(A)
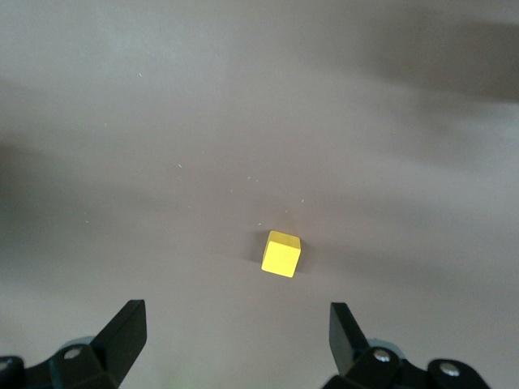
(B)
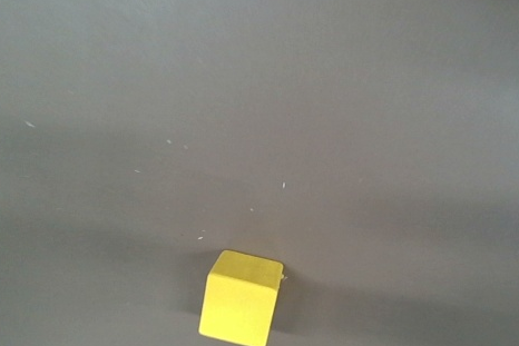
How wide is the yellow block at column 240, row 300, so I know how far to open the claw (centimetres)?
4.9 cm
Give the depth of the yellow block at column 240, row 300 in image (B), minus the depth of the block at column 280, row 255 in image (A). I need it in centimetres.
-17.2 cm
